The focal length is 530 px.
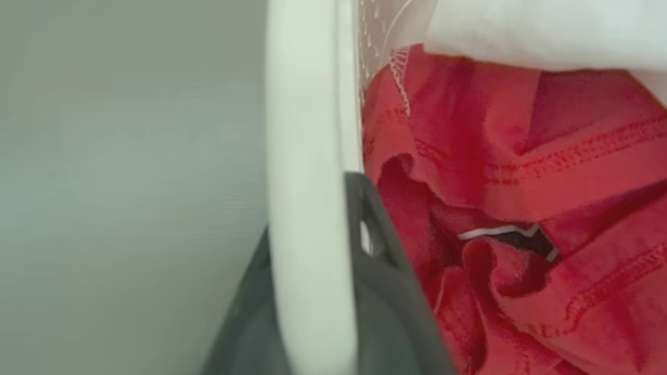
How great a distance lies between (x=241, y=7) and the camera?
0.360m

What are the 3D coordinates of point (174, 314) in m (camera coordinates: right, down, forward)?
(-0.107, 0.086, 0.357)

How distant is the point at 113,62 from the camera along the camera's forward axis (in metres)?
0.346

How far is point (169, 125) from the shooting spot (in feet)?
1.151

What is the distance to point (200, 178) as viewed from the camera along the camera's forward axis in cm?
35.4

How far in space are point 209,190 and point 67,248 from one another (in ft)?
0.323

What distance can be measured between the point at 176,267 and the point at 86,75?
14.1 cm

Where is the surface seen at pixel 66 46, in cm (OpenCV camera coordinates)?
(-17.6, -9.4, 34.2)

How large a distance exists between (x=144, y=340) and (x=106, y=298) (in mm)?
38

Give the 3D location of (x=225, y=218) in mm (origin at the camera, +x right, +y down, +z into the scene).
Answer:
(-73, 21, 359)

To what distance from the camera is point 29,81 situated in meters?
0.338

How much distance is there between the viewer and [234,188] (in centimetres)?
36.0

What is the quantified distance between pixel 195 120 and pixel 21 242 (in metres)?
0.136

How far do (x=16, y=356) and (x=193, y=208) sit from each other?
15.1 cm

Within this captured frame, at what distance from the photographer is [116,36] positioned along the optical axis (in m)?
0.347

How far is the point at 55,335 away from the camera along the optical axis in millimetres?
345

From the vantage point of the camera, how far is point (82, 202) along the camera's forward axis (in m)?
0.341
